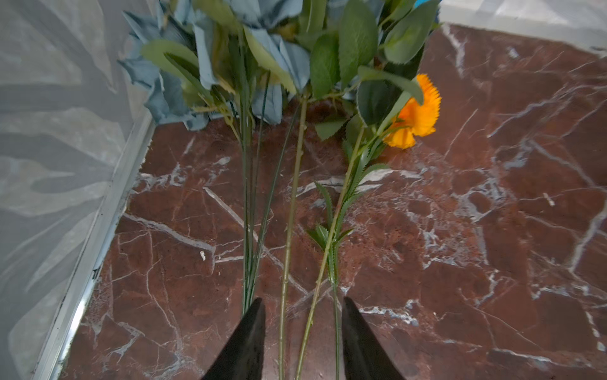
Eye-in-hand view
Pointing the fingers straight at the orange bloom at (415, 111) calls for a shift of 9 cm right and 6 cm up.
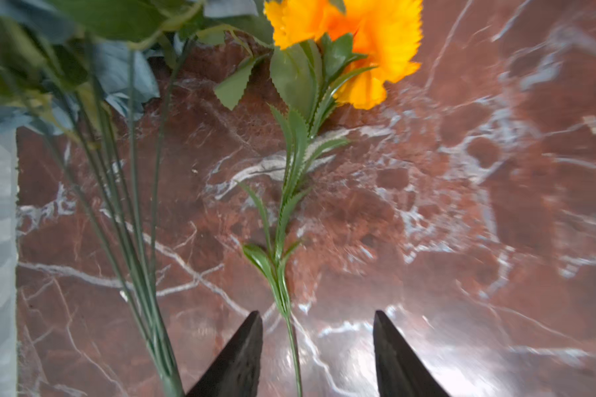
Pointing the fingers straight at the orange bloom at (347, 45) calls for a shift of 2 cm right and 10 cm up.
